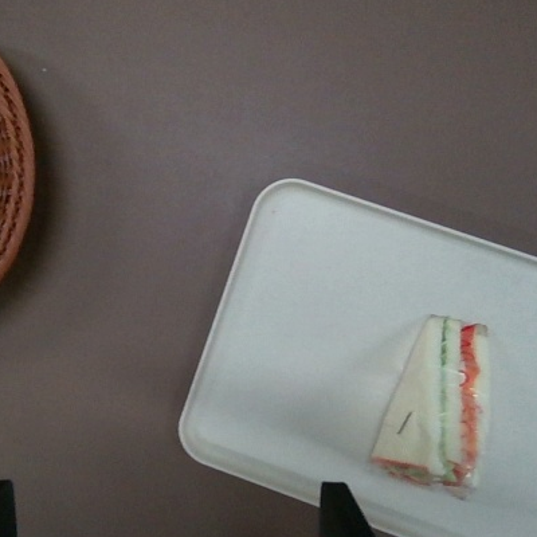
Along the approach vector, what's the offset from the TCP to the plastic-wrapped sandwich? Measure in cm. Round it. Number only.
24
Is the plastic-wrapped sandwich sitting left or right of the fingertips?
right
